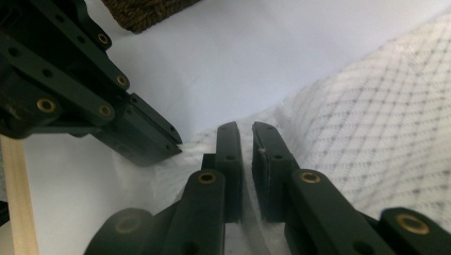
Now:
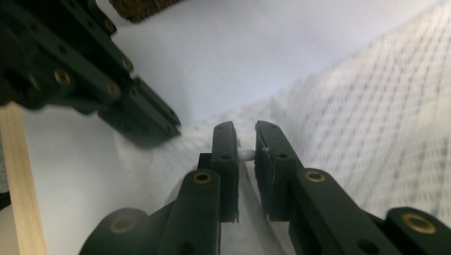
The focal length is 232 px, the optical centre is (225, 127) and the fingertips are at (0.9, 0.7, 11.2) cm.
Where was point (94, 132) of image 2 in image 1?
[92, 151]
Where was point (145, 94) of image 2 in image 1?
[142, 111]
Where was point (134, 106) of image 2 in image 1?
[130, 127]
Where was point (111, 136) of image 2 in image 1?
[109, 156]
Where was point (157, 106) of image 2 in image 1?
[156, 124]
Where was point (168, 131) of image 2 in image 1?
[167, 149]
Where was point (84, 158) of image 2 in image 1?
[82, 177]
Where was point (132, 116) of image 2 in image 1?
[128, 137]
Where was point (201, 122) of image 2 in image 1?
[203, 135]
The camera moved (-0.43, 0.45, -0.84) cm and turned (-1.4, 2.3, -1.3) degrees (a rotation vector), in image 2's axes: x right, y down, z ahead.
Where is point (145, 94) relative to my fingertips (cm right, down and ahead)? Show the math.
Match in image 1: (142, 111)
Lens distortion: small
With the camera's turn undone = (142, 111) rotated by (1.4, -2.3, 1.3) degrees = (132, 103)
Shift in x = 132 − 145 = -13 px
Pixels from centre = 132 − 225 = -93 px
Depth = (focal length × move right − pixels from centre × move ahead) ÷ shift = (232 × (-0.43) − (-93) × (-0.84)) ÷ (-13) = (-99.76 − 78.12) ÷ (-13) = -177.88 ÷ (-13) = 13.7 cm
Right of the camera = (x − centre x) × depth ÷ focal length = (145 − 225) × 13.7 ÷ 232 = -4.7 cm
Down from the camera = (y − centre y) × depth ÷ focal length = (94 − 127) × 13.7 ÷ 232 = -1.9 cm
From the fingertips = (right, down, depth) − fingertips = (-4.7, -1.9, 13.7) − (0.9, 0.7, 11.2) = (-5.6, -2.6, 2.5) cm
Between the fingers? no
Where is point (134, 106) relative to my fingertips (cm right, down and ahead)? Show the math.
Match in image 1: (130, 127)
Lens distortion: small
With the camera's turn undone = (130, 127) rotated by (1.4, -2.3, 1.3) degrees = (119, 119)
Shift in x = 119 − 134 = -15 px
Pixels from centre = 119 − 225 = -106 px
Depth = (focal length × move right − pixels from centre × move ahead) ÷ shift = (232 × (-0.43) − (-106) × (-0.84)) ÷ (-15) = (-99.76 − 89.04) ÷ (-15) = -188.8 ÷ (-15) = 12.6 cm
Right of the camera = (x − centre x) × depth ÷ focal length = (134 − 225) × 12.6 ÷ 232 = -4.9 cm
Down from the camera = (y − centre y) × depth ÷ focal length = (106 − 127) × 12.6 ÷ 232 = -1.1 cm
From the fingertips = (right, down, depth) − fingertips = (-4.9, -1.1, 12.6) − (0.9, 0.7, 11.2) = (-5.8, -1.8, 1.4) cm
Between the fingers? no
